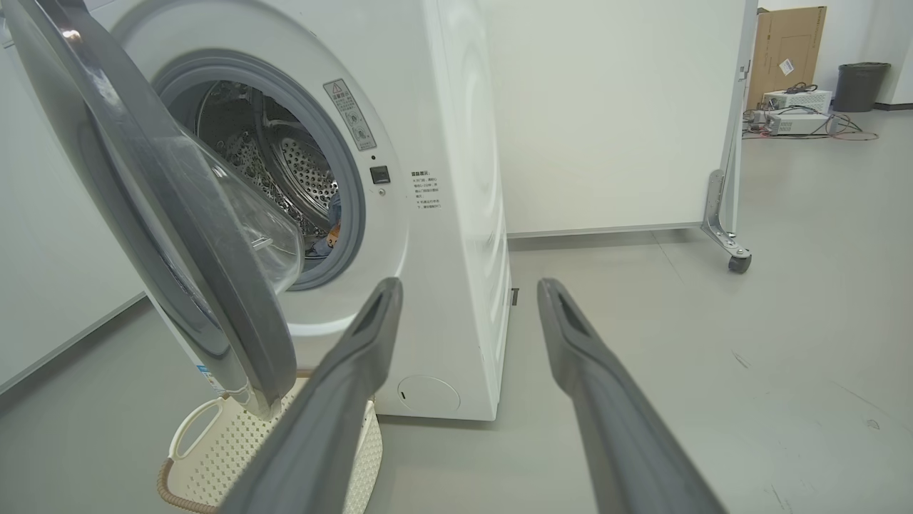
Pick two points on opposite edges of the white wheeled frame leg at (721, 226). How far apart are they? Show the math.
Real size ≈ 24.6 cm
Endpoints: (708, 185), (736, 272)
Apparent size = √((736 − 708)² + (272 − 185)²) = 91 px
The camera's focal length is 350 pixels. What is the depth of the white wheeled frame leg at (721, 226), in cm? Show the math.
Depth = focal length × real size ÷ apparent size = 350 × 24.6 ÷ 91 = 94.6 cm
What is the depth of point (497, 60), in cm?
85.8
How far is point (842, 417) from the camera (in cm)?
53.7
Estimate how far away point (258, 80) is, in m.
0.39
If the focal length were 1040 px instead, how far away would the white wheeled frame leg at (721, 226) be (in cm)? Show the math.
Depth = focal length × real size ÷ apparent size = 1040 × 24.6 ÷ 91 = 281.1 cm
